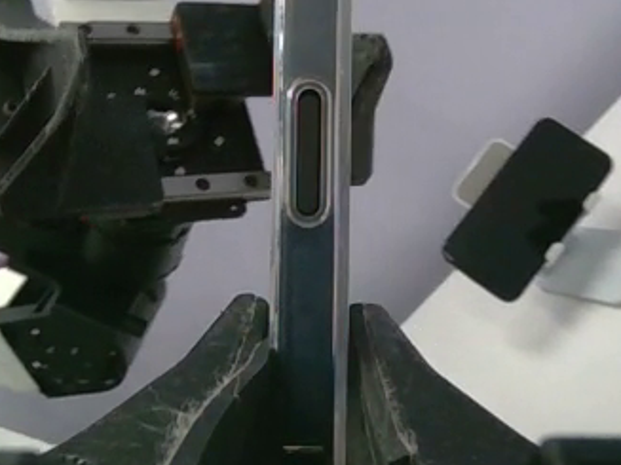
Q: Teleop here, how wide is the black phone @ (526, 213) so I can set the jaws? Answer in a sentence.
A: The real-world width of the black phone @ (526, 213) is close to 7.1 centimeters.
Q: What's the end-to-end length of the black phone @ (526, 213)? Answer in a sentence.
A: The real-world length of the black phone @ (526, 213) comes to approximately 14.2 centimeters.
